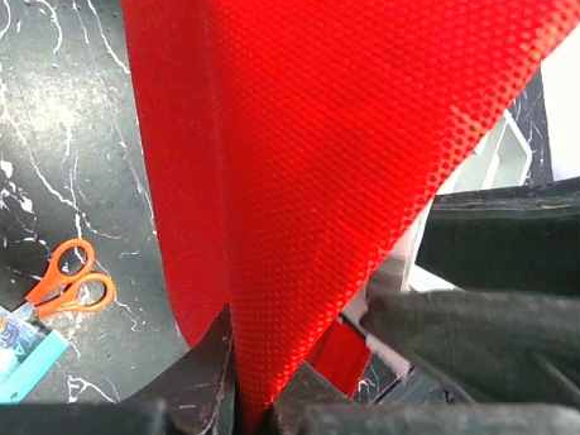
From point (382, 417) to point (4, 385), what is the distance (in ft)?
0.895

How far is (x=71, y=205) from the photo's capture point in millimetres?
283

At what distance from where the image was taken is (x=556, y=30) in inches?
2.38

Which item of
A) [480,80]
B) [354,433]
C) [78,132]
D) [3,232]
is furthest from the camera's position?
[78,132]

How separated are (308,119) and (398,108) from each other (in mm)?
13

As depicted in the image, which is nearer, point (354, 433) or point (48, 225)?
point (354, 433)

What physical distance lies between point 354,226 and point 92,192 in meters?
0.256

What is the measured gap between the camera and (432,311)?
0.113 metres

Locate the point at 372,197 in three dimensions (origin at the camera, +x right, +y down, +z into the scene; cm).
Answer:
(1.1, -0.3, 6.9)

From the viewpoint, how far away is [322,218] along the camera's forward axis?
7.2 centimetres

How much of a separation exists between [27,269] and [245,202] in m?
0.235

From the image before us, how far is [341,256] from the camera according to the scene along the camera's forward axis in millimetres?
72

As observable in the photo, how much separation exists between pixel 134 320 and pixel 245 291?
0.826 ft

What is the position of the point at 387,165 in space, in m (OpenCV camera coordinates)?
(0.013, -0.007, 0.068)

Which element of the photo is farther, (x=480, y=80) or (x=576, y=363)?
(x=576, y=363)

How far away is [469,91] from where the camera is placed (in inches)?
2.52

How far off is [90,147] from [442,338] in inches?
9.57

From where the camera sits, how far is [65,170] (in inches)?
11.04

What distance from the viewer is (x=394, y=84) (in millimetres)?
67

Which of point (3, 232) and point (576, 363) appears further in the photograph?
point (3, 232)

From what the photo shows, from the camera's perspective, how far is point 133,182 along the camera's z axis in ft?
1.013

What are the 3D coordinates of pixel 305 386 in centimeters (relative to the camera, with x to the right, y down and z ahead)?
(0.3, 2.9, 8.4)

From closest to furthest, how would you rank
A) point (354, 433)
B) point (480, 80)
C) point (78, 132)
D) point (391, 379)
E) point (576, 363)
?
1. point (354, 433)
2. point (480, 80)
3. point (576, 363)
4. point (78, 132)
5. point (391, 379)
